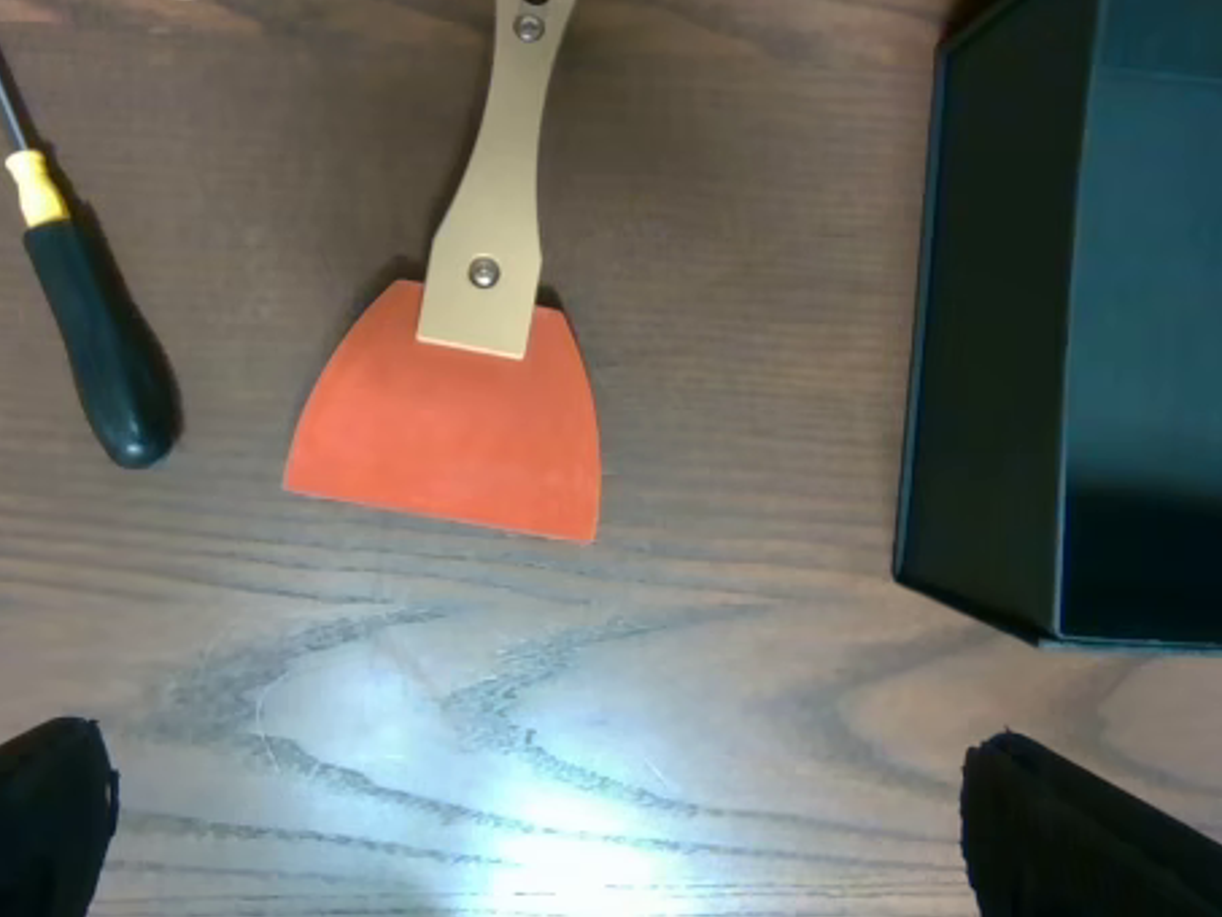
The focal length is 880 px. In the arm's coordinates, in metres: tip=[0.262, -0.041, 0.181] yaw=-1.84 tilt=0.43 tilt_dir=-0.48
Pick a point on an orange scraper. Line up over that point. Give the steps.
Orange scraper: pixel (449, 413)
Spot straight below the gripper: (482, 547)
Gap right in the picture ≈ -0.012 m
Gap up in the picture ≈ 0.043 m
Picture right, in the arm's axes = (cos(yaw), sin(yaw)) = (cos(-1.84), sin(-1.84)) = (-0.266, -0.964)
Picture up, in the arm's axes = (-sin(yaw), cos(yaw)) = (0.964, -0.266)
Move = gap right · picture right + gap up · picture up = -0.012 · (-0.266, -0.964) + 0.043 · (0.964, -0.266) = (0.045, 0.000) m
Goal = tip + move = (0.262, -0.041) + (0.045, 0.000) = (0.307, -0.041) m
Length of the move = √(0.045² + 0.000²) = 0.045 m
Lined up to begin with (within 0.02 m)? 0.045 ≥ 0.02, so no
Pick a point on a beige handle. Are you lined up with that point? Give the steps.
Beige handle: pixel (486, 252)
Spot straight below the gripper: (482, 547)
Gap right in the picture ≈ -0.001 m
Gap up in the picture ≈ 0.092 m
Picture right, in the arm's axes = (cos(yaw), sin(yaw)) = (cos(-1.84), sin(-1.84)) = (-0.266, -0.964)
Picture up, in the arm's axes = (-sin(yaw), cos(yaw)) = (0.964, -0.266)
Move = gap right · picture right + gap up · picture up = -0.001 · (-0.266, -0.964) + 0.092 · (0.964, -0.266) = (0.089, -0.024) m
Goal = tip + move = (0.262, -0.041) + (0.089, -0.024) = (0.351, -0.065) m
Length of the move = √(0.089² + (-0.024)²) = 0.092 m
Lined up (within 0.02 m)? 0.092 ≥ 0.02, so no
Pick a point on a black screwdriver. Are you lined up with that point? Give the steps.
Black screwdriver: pixel (125, 387)
Spot straight below the gripper: (482, 547)
Gap right in the picture ≈ -0.106 m
Gap up in the picture ≈ 0.050 m
Picture right, in the arm's axes = (cos(yaw), sin(yaw)) = (cos(-1.84), sin(-1.84)) = (-0.266, -0.964)
Picture up, in the arm's axes = (-sin(yaw), cos(yaw)) = (0.964, -0.266)
Move = gap right · picture right + gap up · picture up = -0.106 · (-0.266, -0.964) + 0.050 · (0.964, -0.266) = (0.076, 0.089) m
Goal = tip + move = (0.262, -0.041) + (0.076, 0.089) = (0.338, 0.048) m
Length of the move = √(0.076² + 0.089²) = 0.117 m
Lined up (within 0.02 m)? 0.117 ≥ 0.02, so no
